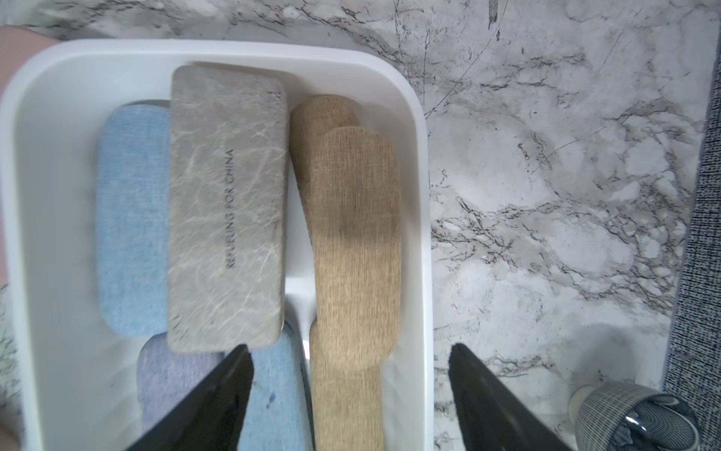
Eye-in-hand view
Would the grey case at <226, 207> have to move rightward in the picture to reach its centre?
Options: no | yes

yes

Bucketing x into two bins where bin 0 is the left half, which does the grey case at <226, 207> fall in, column 0 or column 1?
Options: column 0 | column 1

column 0

